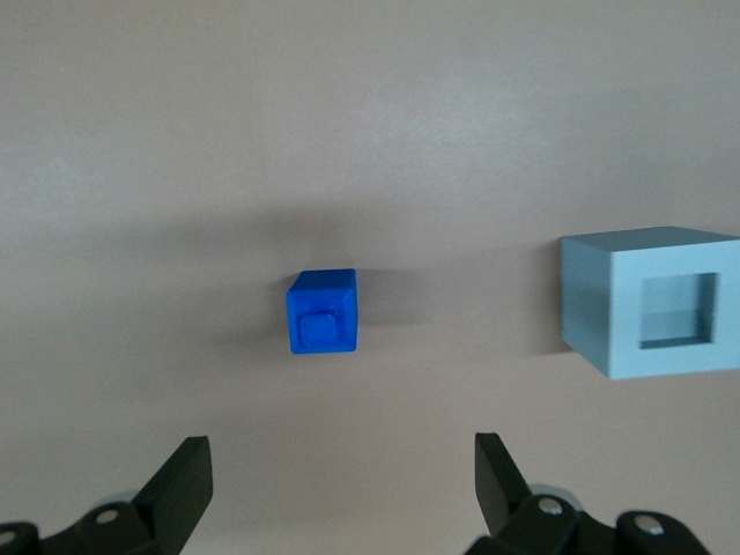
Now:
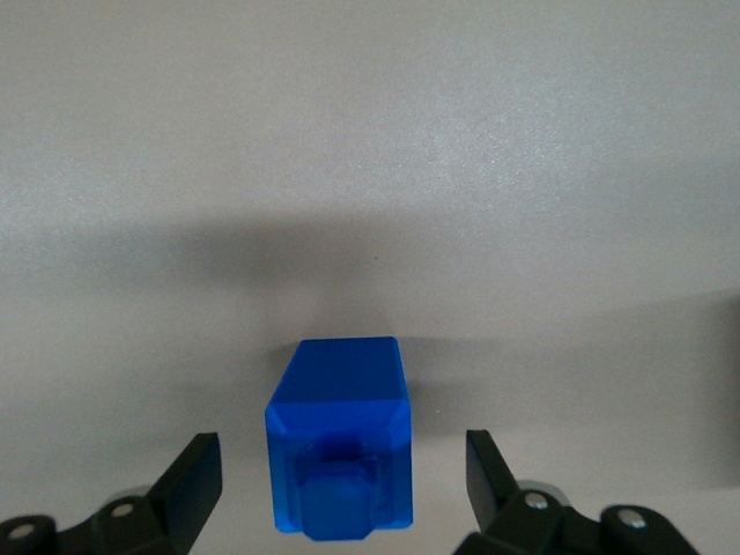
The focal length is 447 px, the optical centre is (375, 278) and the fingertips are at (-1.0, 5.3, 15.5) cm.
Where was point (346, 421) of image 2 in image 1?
[323, 297]
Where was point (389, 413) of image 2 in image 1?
[343, 293]
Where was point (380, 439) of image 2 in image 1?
[339, 305]
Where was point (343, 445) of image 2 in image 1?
[322, 307]
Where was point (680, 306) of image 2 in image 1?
[514, 250]
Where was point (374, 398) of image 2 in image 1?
[337, 288]
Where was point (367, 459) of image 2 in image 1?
[333, 313]
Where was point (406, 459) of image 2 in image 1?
[352, 315]
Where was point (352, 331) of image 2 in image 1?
[330, 265]
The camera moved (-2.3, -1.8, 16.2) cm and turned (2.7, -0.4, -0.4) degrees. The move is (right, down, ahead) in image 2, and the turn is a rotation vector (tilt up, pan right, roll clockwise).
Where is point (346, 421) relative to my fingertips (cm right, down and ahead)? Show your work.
In image 1: (323, 297)
Lens distortion: small
Corrected for the turn = (323, 297) rotated by (-2.7, 0.4, 0.4) degrees = (326, 318)
Shift in y = 318 - 421 = -103 px
Pixels from centre = 318 - 278 = 40 px
Depth = (focal length * move down - pixels from centre * move ahead) / shift = (447 * (-1.8) - 40 * 16.2) / (-103) = (-804.6 - 648) / (-103) = -1452.6 / (-103) = 14.1 cm
Right of the camera = (x - centre x) * depth / focal length = (346 - 375) * 14.1 / 447 = -0.9 cm
Down from the camera = (y - centre y) * depth / focal length = (421 - 278) * 14.1 / 447 = 4.5 cm
From the fingertips = (right, down, depth) - fingertips = (-0.9, 4.5, 14.1) - (-1.0, 5.3, 15.5) = (0.1, -0.8, -1.4) cm
Would closing now pinch that exact spot? yes
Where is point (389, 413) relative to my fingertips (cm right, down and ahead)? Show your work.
In image 1: (343, 293)
Lens distortion: small
Corrected for the turn = (343, 293) rotated by (-2.7, 0.4, 0.4) degrees = (346, 314)
Shift in y = 314 - 413 = -99 px
Pixels from centre = 314 - 278 = 36 px
Depth = (focal length * move down - pixels from centre * move ahead) / shift = (447 * (-1.8) - 36 * 16.2) / (-99) = (-804.6 - 583.2) / (-99) = -1387.8 / (-99) = 14.0 cm
Right of the camera = (x - centre x) * depth / focal length = (389 - 375) * 14.0 / 447 = 0.4 cm
Down from the camera = (y - centre y) * depth / focal length = (413 - 278) * 14.0 / 447 = 4.2 cm
From the fingertips = (right, down, depth) - fingertips = (0.4, 4.2, 14.0) - (-1.0, 5.3, 15.5) = (1.4, -1.1, -1.5) cm
Would closing now pinch that exact spot? maybe
